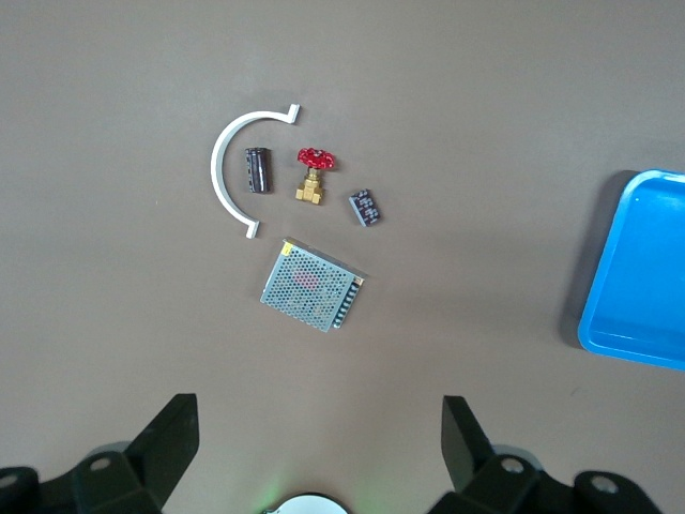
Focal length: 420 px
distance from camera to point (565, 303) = 24in
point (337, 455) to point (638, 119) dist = 27in
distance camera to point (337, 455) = 27in
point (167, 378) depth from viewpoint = 27in
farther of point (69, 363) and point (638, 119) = point (69, 363)
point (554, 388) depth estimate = 25in
